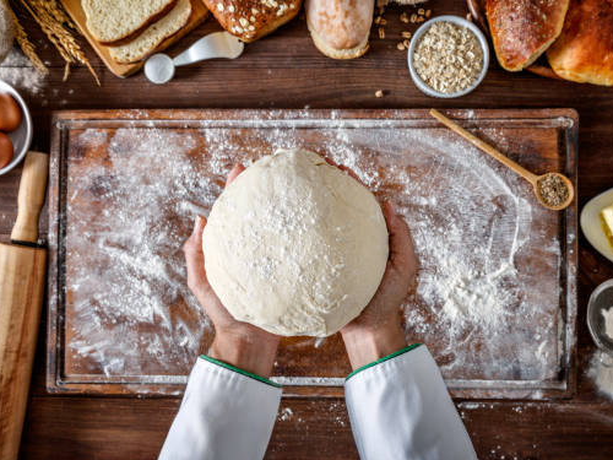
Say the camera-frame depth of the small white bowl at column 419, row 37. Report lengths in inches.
31.0 inches.
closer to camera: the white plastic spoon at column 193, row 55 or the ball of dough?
The ball of dough.
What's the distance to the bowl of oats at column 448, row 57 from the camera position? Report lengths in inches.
30.8 inches.
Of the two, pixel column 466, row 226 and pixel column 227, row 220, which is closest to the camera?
Pixel column 227, row 220.
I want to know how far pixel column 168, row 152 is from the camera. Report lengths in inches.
31.6 inches.
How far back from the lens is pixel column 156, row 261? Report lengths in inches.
31.6 inches.
